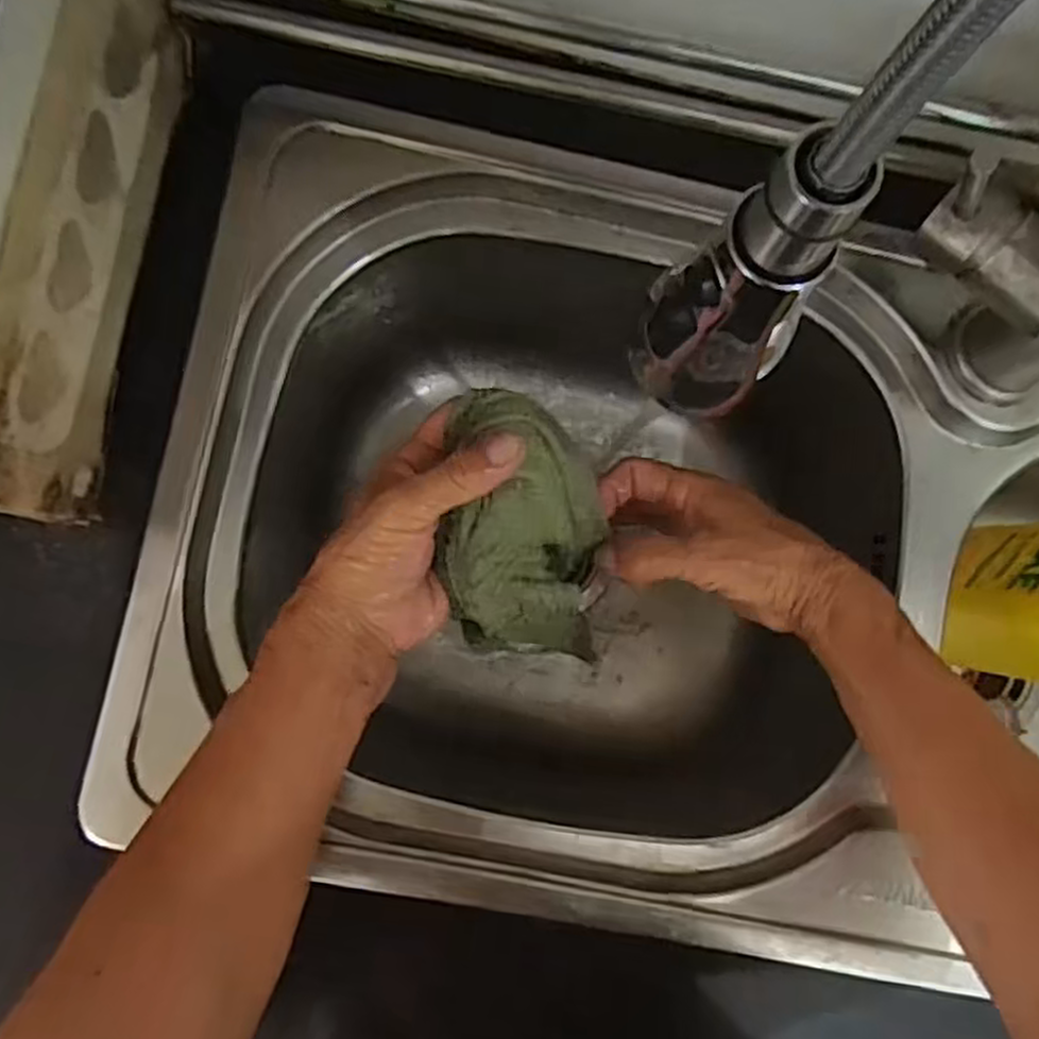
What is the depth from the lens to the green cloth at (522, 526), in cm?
40.1
